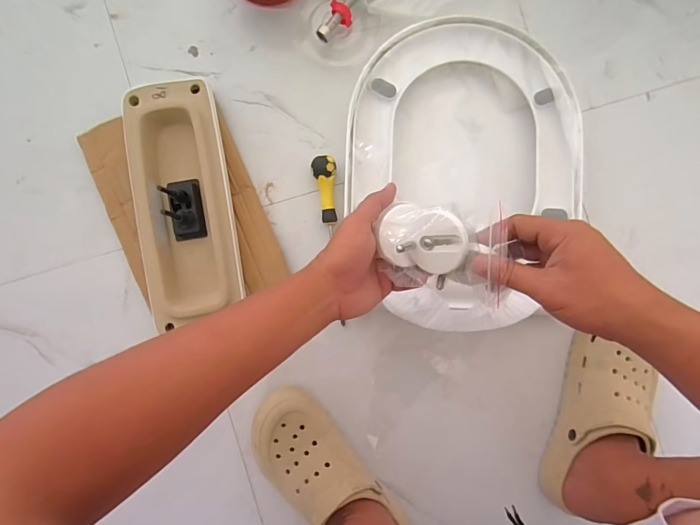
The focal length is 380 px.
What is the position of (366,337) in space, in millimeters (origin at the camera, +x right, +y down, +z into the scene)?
(24, 109, 543)

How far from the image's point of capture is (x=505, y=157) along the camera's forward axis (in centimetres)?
52.7

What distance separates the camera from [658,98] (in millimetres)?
563

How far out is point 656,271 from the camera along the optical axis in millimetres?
559

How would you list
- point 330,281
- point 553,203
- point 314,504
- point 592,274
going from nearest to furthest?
point 592,274 < point 330,281 < point 314,504 < point 553,203

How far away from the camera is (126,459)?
0.23 meters

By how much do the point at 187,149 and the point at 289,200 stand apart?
0.15m

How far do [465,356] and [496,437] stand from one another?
0.417 ft

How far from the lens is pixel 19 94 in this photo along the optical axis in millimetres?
502

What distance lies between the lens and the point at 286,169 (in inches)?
21.45

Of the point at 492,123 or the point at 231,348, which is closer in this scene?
the point at 231,348

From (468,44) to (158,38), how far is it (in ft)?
1.41

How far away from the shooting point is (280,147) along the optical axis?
0.54 m

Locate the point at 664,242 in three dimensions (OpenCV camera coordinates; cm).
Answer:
(45.5, -2.9, 54.7)

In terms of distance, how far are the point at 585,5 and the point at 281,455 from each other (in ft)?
2.54

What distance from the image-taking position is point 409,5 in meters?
0.52

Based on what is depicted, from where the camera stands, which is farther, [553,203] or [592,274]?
[553,203]

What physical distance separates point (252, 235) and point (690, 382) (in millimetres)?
467

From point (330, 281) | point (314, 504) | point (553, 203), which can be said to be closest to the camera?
point (330, 281)

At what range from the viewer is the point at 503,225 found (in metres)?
0.32

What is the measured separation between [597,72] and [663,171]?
0.571ft

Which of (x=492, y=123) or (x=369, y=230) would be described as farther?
(x=492, y=123)

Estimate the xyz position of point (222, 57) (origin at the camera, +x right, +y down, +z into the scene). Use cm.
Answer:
(-18.2, -29.1, 53.8)
